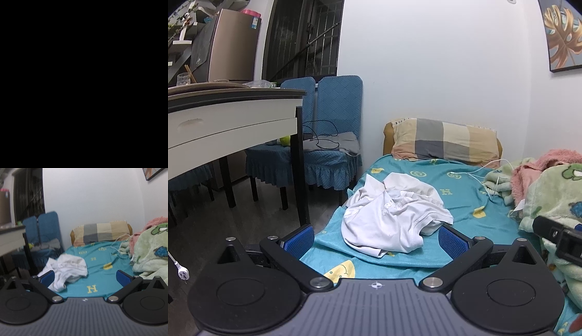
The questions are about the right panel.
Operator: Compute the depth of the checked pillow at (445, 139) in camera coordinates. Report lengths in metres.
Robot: Around 1.094 metres.
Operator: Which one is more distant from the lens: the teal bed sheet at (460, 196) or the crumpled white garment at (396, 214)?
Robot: The teal bed sheet.
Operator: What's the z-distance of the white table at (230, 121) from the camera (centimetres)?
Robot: Around 43.0 centimetres.
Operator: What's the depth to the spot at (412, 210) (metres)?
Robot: Around 0.441 metres.
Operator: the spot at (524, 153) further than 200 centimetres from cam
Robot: No.
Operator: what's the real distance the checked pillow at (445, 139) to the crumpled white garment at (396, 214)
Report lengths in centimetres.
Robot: Around 82.6 centimetres.
